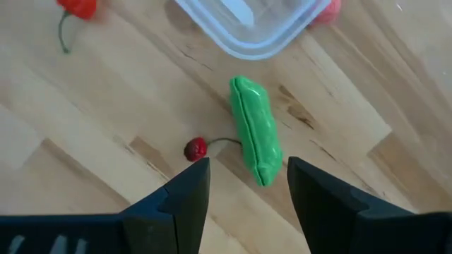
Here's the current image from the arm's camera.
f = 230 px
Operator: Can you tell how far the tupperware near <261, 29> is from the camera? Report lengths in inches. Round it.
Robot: 7 in
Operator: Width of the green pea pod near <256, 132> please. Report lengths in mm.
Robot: 32 mm
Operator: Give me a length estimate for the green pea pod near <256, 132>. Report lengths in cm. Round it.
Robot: 9 cm
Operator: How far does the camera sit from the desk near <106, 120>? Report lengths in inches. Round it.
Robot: 8 in
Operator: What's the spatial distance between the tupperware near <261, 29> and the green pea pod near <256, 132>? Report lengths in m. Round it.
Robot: 0.08 m
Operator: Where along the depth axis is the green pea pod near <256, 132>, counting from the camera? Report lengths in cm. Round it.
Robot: 18 cm
